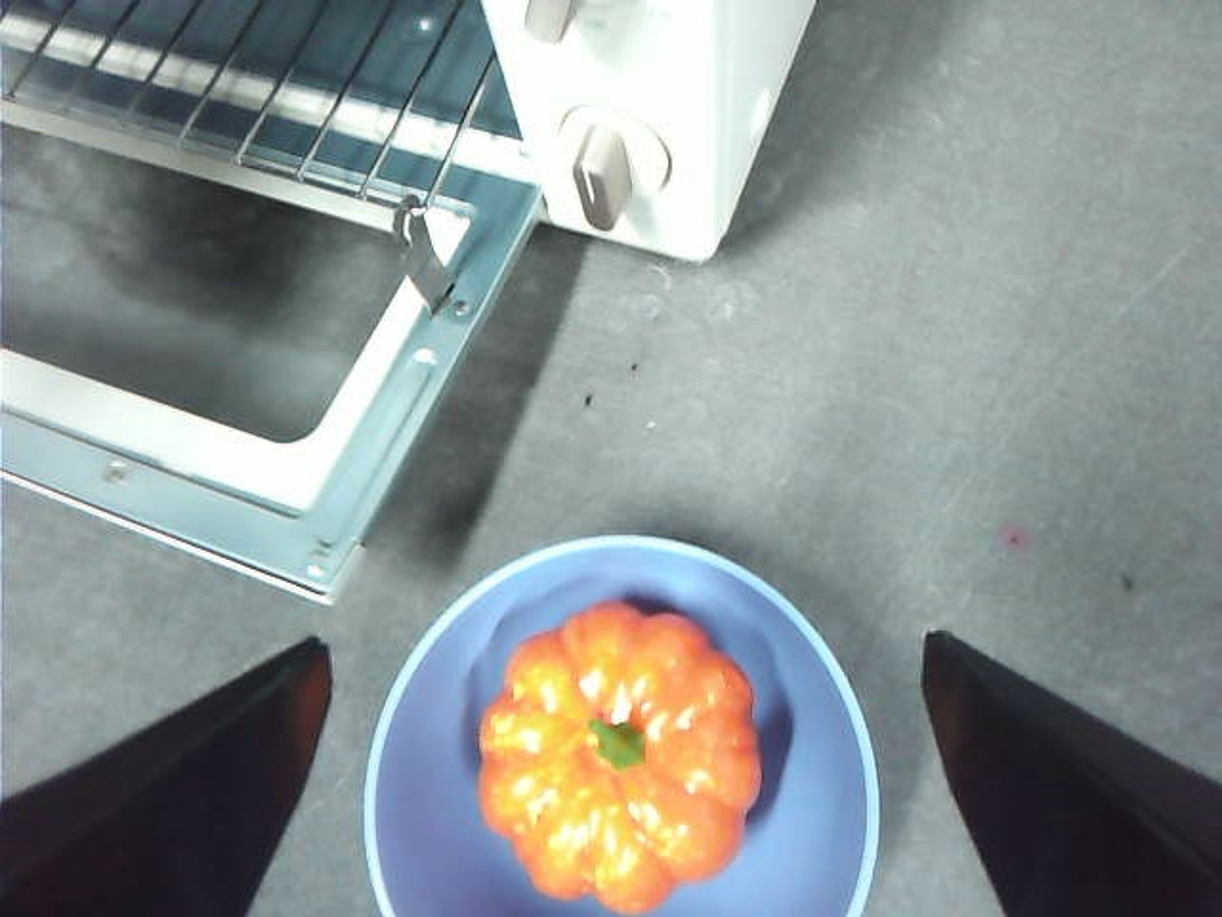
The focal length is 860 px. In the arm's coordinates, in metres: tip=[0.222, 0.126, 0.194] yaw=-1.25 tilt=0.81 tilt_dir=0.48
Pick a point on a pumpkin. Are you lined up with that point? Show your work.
Pumpkin: at (615, 774)
Spot straight below the gripper: (693, 745)
Error right in the picture ≈ -0.020 m
Error up in the picture ≈ -0.007 m
Picture right, in the arm's axes = (cos(yaw), sin(yaw)) = (cos(-1.25), sin(-1.25)) = (0.315, -0.949)
Picture up, in the arm's axes = (-sin(yaw), cos(yaw)) = (0.949, 0.315)
Move = error right * picture right + error up * picture up = -0.020 * (0.315, -0.949) + (-0.007) * (0.949, 0.315) = (-0.013, 0.017) m
New position = tip + move = (0.222, 0.126) + (-0.013, 0.017) = (0.209, 0.143) m
Length of the move = sqrt((-0.013)^2 + 0.017^2) = 0.021 m
Lined up (within 0.02 m)? 0.021 >= 0.02, so no
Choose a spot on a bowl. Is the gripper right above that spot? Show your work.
Bowl: at (802, 669)
Spot straight below the gripper: (693, 745)
Error right in the picture ≈ 0.031 m
Error up in the picture ≈ 0.022 m
Picture right, in the arm's axes = (cos(yaw), sin(yaw)) = (cos(-1.25), sin(-1.25)) = (0.315, -0.949)
Picture up, in the arm's axes = (-sin(yaw), cos(yaw)) = (0.949, 0.315)
Move = error right * picture right + error up * picture up = 0.031 * (0.315, -0.949) + 0.022 * (0.949, 0.315) = (0.031, -0.022) m
New position = tip + move = (0.222, 0.126) + (0.031, -0.022) = (0.253, 0.104) m
Length of the move = sqrt(0.031^2 + (-0.022)^2) = 0.038 m
Lined up (within 0.02 m)? 0.038 >= 0.02, so no
